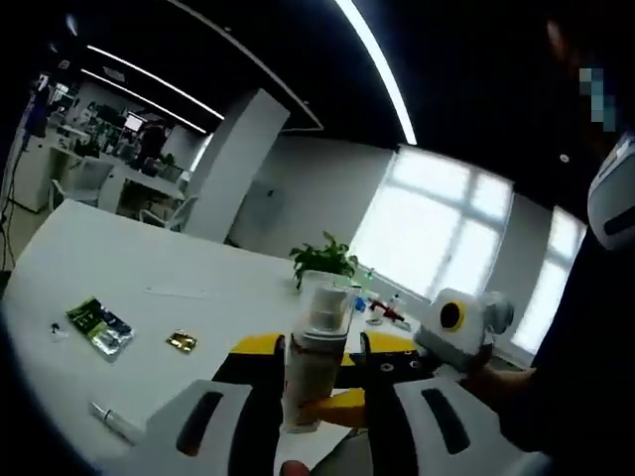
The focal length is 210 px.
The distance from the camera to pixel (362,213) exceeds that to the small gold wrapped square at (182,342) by 2.39 metres.
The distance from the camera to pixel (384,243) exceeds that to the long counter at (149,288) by 2.11 metres.
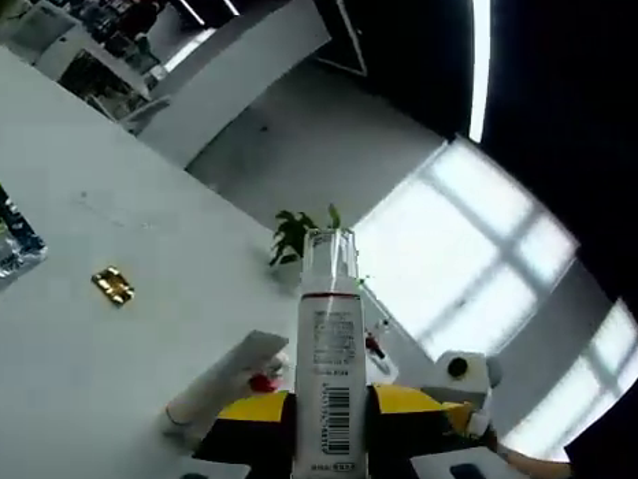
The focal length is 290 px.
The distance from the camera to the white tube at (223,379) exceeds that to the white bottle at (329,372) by 0.13 metres.
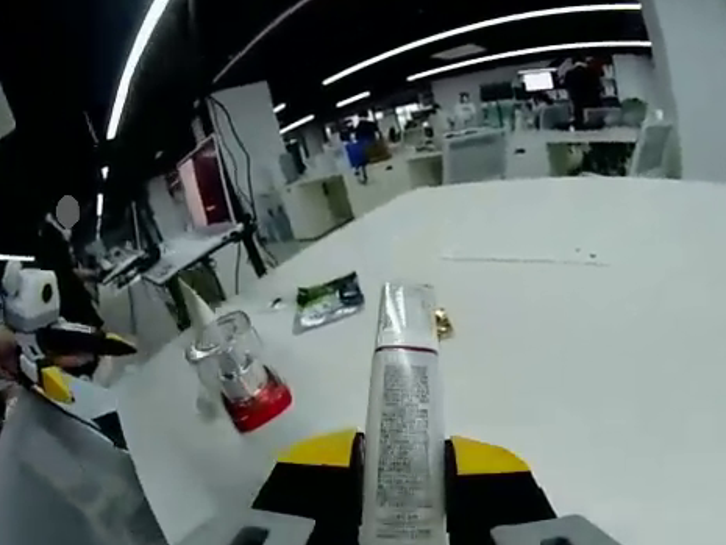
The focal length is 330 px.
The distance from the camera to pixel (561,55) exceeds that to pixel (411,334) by 3.85 metres.
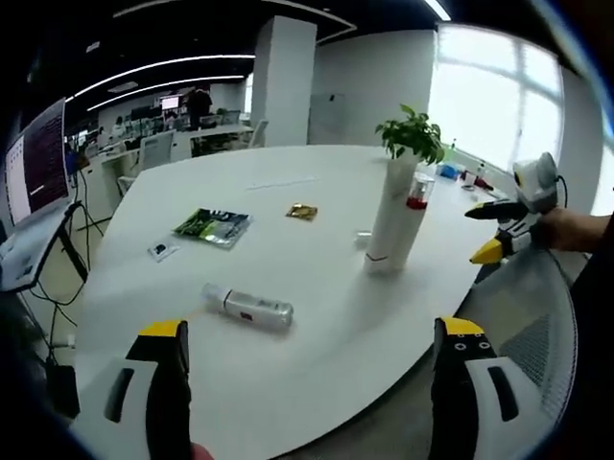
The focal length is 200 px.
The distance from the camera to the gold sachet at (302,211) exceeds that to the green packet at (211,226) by 0.09 metres.
